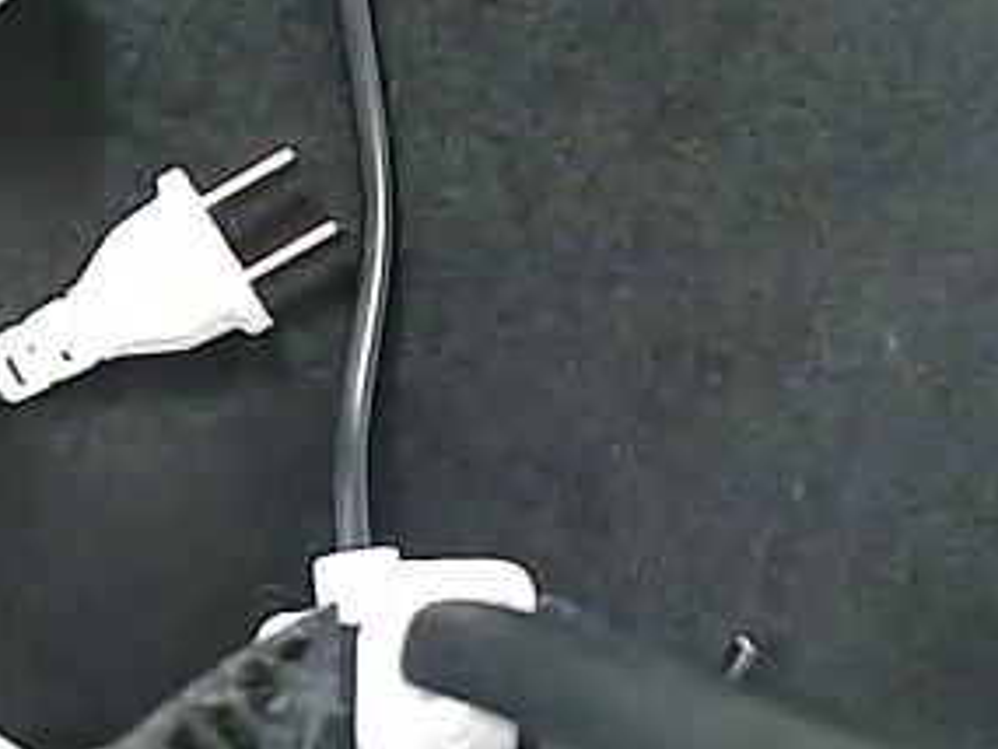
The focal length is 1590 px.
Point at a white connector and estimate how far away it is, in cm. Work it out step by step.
Pixel: (169, 288)
Edge pixels: (110, 235), (210, 342)
Size in the image = √((210 - 110)² + (342 - 235)²) = 146 px
Real size ≈ 2.0 cm
Distance = focal length × real size / size in the image = 1590 × 2.0 / 146 = 21.8 cm
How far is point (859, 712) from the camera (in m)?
0.22
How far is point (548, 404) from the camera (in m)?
0.23
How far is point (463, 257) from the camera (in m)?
0.23
